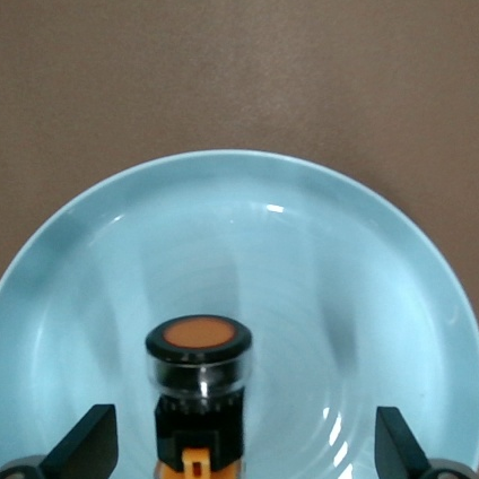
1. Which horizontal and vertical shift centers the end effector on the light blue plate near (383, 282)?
Lining the jaws up with the light blue plate near (383, 282) requires a translation of 5.2 centimeters to the right and 5.5 centimeters up.
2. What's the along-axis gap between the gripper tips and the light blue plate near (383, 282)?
Along the tool axis, the light blue plate near (383, 282) sits beyond the tool tip by 0.7 centimeters.
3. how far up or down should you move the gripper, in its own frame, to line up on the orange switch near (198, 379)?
In the end effector frame, the vertical misalignment between the approach axis and the orange switch near (198, 379) is 3.0 centimeters up.
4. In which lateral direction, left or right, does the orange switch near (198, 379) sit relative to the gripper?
Compared with the jaws, the orange switch near (198, 379) is off to the left.
